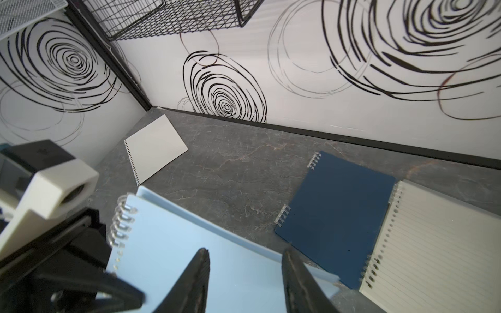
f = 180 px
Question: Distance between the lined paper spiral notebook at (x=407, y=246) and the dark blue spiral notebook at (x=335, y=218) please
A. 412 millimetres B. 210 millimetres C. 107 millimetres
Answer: C. 107 millimetres

